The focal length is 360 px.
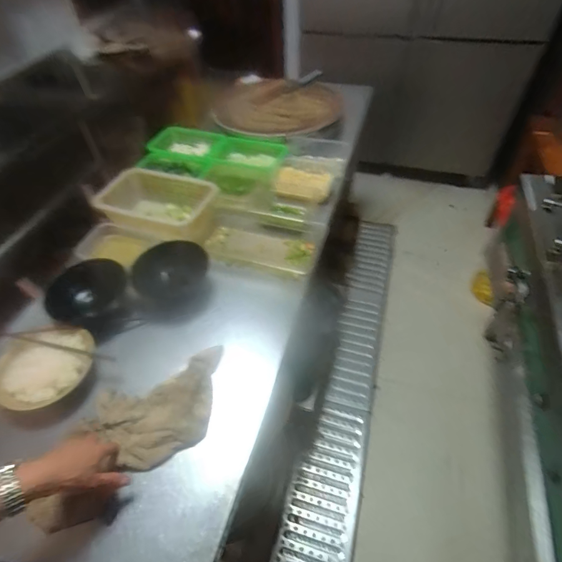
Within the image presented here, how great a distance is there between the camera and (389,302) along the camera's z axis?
185.8 centimetres

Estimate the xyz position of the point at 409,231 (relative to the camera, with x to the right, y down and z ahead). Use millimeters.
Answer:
(694, -265, 1974)

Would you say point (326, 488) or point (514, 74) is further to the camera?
point (514, 74)

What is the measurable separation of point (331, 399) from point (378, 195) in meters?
1.216

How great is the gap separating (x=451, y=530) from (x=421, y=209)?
1462mm

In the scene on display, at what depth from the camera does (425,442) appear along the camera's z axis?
1454 millimetres

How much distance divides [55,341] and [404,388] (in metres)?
1.393

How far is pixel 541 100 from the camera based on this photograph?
1525 mm

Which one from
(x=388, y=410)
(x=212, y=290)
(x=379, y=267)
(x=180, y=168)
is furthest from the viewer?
(x=379, y=267)

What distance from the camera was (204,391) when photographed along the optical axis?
64.5 cm

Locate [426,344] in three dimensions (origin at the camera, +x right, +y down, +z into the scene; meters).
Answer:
(0.665, 0.290, 1.672)

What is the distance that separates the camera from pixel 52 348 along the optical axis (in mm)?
655

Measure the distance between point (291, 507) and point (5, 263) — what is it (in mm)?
1206

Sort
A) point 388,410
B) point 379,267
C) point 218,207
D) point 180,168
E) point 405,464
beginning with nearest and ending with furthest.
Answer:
point 218,207 < point 180,168 < point 405,464 < point 388,410 < point 379,267

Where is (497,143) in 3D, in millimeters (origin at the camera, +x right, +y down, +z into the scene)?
(1097, -698, 1860)

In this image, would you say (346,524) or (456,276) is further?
(456,276)

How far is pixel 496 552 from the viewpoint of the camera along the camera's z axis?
1.119 meters

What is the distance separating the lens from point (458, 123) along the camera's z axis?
1844mm

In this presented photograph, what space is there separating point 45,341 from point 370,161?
184.9 centimetres

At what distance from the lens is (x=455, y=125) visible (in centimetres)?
185.4

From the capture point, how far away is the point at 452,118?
5.985 ft

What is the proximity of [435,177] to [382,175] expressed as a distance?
0.283m

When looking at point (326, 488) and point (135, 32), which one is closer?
point (326, 488)
